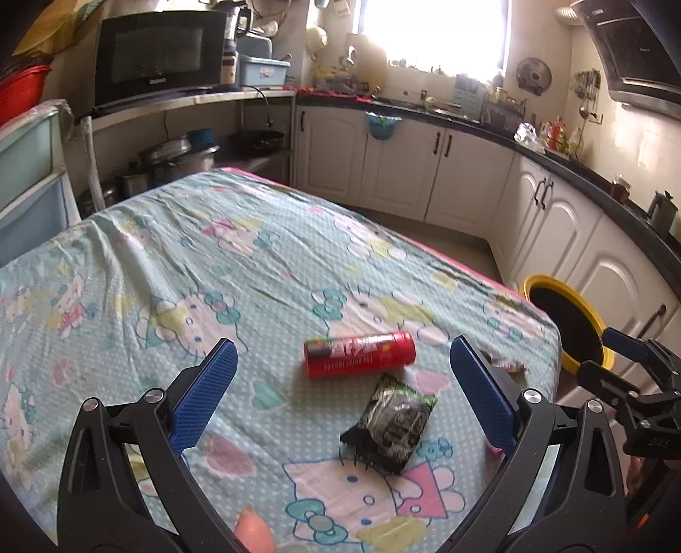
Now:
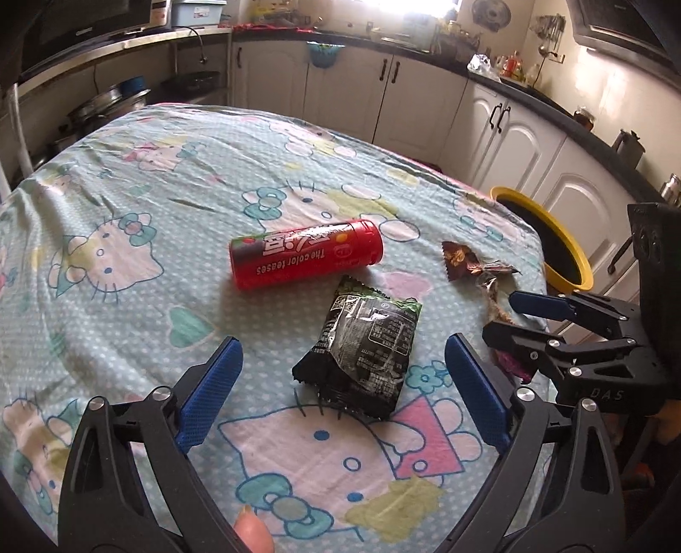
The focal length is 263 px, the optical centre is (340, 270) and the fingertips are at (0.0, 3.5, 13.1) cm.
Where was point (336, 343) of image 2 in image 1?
[372, 422]
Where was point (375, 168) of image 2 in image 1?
[421, 272]
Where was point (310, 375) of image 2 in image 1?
[351, 440]
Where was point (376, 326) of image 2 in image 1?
[401, 413]
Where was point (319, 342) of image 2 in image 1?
[361, 420]
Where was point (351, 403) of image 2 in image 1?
[376, 461]
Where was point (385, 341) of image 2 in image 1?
[405, 424]
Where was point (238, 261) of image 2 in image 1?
[311, 359]
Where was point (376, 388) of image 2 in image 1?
[394, 453]
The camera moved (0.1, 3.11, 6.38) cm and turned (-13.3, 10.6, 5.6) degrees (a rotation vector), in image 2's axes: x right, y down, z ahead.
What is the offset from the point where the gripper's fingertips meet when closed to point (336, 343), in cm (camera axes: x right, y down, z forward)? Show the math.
In image 1: (372, 422)
Lens distortion: too large to triangulate
Estimated depth: about 12.0 cm
Right of the camera = (x - centre x) * depth / focal length = (336 - 340) * 12.0 / 263 = -0.2 cm
Down from the camera = (y - centre y) * depth / focal length = (343 - 270) * 12.0 / 263 = 3.3 cm
Offset = (right, down, depth) - fingertips = (-0.2, 3.3, 12.0) - (0.0, 3.5, 13.1) = (-0.2, -0.2, -1.1) cm
Is that point where the fingertips would close? yes
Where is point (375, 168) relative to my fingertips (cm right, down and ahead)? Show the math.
In image 1: (421, 272)
Lens distortion: too large to triangulate
Estimated depth: about 28.1 cm
Right of the camera: about 4.0 cm
Down from the camera: about -11.7 cm
Offset = (right, down, depth) - fingertips = (4.0, -11.7, 28.1) - (0.0, 3.5, 13.1) = (4.0, -15.2, 15.0) cm
Is that point where the fingertips would close? no
